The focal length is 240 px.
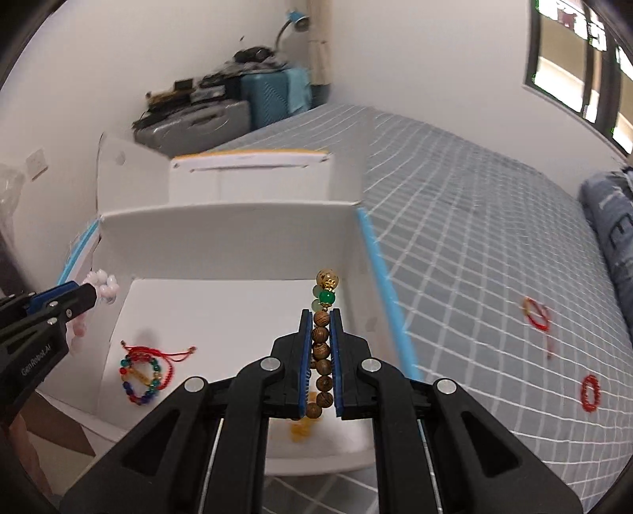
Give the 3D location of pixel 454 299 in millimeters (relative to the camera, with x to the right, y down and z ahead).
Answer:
(196, 62, 322)

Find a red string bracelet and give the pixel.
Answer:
[536, 312]

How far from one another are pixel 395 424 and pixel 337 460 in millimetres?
194

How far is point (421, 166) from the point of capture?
712mm

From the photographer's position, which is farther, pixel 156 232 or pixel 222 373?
pixel 156 232

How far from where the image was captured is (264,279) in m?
0.321

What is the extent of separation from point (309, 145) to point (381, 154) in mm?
242

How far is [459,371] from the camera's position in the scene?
0.777 feet

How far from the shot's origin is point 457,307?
310 millimetres

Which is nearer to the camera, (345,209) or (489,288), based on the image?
(345,209)

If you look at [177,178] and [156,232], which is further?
[177,178]

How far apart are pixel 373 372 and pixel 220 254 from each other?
26.1 cm

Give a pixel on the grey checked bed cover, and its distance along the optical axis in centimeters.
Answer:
(475,257), 40.5 centimeters

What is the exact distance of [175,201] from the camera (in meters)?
0.429

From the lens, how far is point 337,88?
1082 millimetres

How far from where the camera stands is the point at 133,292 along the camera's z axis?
279 mm

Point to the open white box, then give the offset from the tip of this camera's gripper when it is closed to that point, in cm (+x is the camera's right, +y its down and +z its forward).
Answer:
(237, 233), offset (-9.8, -6.3, 13.5)

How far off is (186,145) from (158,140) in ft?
0.385

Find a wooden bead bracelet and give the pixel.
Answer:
(321, 356)

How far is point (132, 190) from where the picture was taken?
289mm

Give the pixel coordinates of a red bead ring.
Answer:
(590,394)

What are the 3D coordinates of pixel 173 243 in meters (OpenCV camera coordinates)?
(-0.186, -0.018, 0.261)
